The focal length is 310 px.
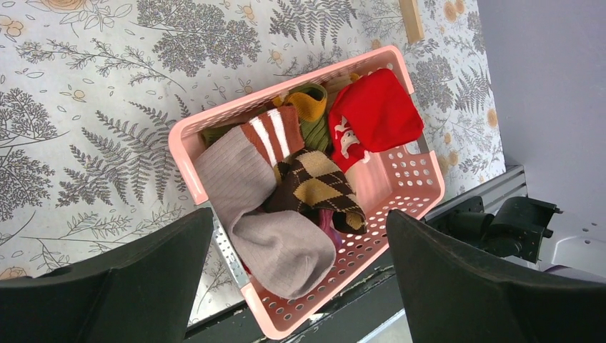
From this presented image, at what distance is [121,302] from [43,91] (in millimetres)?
274

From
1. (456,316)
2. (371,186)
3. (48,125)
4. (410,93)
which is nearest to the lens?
(456,316)

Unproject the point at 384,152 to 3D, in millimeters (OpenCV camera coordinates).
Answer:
(117, -33, 453)

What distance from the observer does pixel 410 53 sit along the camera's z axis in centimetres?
52.0

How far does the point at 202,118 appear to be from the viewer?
24.4 centimetres

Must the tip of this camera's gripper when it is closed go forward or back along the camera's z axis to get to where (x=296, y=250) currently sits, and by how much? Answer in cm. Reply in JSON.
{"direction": "forward", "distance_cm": 15.1}

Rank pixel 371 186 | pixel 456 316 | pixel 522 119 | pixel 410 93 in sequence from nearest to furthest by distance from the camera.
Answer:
pixel 456 316, pixel 410 93, pixel 371 186, pixel 522 119

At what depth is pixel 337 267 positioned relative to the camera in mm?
339

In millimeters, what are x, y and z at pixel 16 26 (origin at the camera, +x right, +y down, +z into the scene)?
(-237, -122, 251)

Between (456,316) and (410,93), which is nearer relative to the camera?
(456,316)

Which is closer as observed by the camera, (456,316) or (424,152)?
(456,316)

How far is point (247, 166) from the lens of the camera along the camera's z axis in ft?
0.998

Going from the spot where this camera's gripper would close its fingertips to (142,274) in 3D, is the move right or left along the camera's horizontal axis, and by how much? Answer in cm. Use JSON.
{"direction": "left", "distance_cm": 4.3}

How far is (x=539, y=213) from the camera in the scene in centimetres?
42.9

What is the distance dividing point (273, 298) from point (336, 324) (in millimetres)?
125

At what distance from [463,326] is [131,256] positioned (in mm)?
92

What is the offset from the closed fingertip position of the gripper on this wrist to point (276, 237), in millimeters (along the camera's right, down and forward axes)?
(-23, 39, 136)

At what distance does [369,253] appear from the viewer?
34.6 cm

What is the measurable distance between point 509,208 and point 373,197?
20.9 cm

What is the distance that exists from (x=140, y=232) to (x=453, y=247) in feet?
0.935

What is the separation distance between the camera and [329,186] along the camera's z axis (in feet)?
1.118

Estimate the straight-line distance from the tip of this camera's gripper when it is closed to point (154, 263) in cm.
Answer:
7.3

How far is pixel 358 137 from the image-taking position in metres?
0.394

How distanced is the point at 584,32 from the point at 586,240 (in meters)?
0.439

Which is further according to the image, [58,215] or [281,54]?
[281,54]

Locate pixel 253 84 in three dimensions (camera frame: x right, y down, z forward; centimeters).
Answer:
(-6.0, -10.6, 36.2)

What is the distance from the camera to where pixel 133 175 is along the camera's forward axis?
0.291 metres
